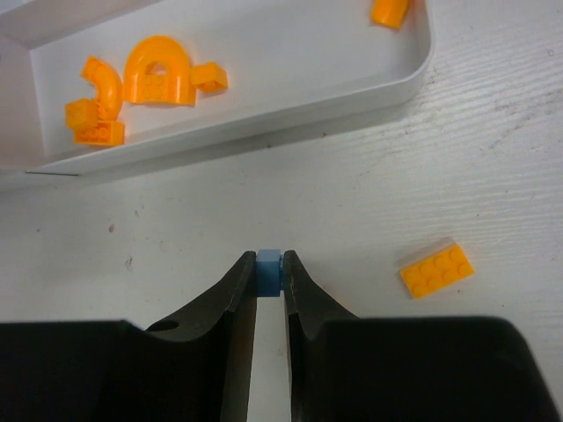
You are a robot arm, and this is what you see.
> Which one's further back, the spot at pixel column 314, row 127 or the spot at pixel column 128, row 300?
spot at pixel column 128, row 300
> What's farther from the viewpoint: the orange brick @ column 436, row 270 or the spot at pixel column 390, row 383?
orange brick @ column 436, row 270
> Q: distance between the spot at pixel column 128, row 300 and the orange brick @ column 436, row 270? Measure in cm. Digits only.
20.0
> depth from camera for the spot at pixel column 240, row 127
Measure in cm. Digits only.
18.3
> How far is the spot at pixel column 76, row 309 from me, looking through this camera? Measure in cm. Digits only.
25.7
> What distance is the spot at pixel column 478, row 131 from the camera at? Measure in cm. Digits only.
17.3
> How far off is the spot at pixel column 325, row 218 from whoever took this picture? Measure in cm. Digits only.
19.8
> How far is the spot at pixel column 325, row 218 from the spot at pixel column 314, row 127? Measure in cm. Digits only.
5.2
